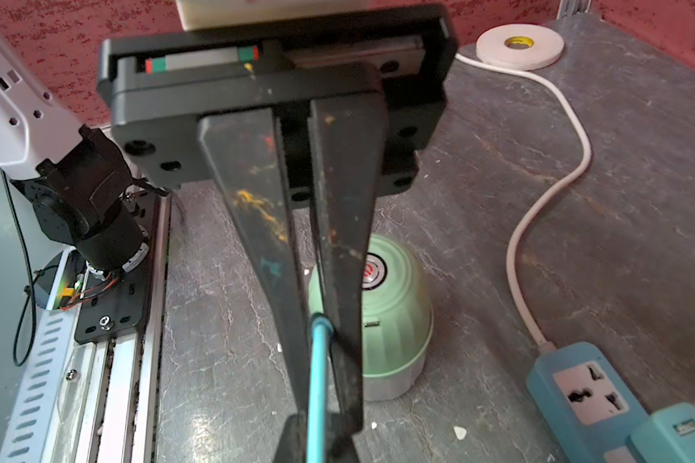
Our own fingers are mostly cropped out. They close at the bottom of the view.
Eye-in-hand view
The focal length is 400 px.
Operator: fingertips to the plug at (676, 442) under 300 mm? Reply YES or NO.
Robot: YES.
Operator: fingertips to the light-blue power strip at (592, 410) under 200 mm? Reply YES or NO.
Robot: NO.
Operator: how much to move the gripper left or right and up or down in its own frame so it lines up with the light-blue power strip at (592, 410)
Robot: Right: 180 mm and down: 142 mm.
